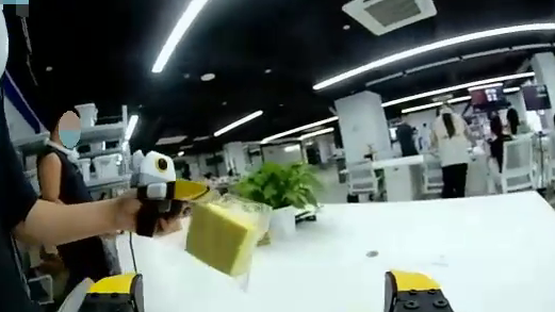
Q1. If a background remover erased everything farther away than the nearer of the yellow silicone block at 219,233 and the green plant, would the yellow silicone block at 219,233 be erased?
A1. no

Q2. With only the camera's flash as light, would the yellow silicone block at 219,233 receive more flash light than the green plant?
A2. yes

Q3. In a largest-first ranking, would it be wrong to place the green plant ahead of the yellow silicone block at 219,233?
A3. no

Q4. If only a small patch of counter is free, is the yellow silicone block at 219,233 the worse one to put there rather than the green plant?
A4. no

